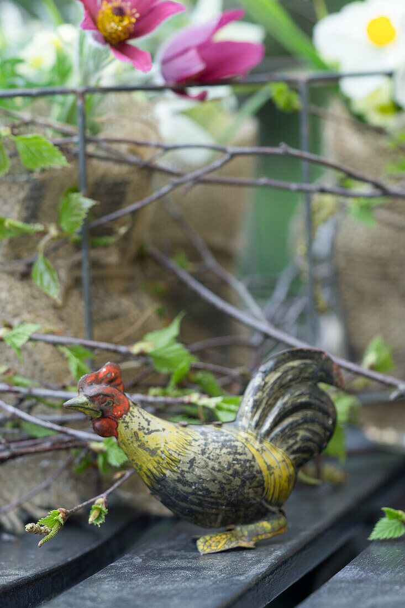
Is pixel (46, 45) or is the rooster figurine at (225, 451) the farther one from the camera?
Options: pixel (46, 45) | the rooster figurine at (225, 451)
pixel (46, 45)
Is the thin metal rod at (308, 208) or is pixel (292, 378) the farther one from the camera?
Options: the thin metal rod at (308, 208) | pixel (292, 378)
the thin metal rod at (308, 208)
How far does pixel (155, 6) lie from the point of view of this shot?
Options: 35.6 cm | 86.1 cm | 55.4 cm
35.6 cm
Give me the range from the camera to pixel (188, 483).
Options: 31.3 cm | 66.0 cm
31.3 cm
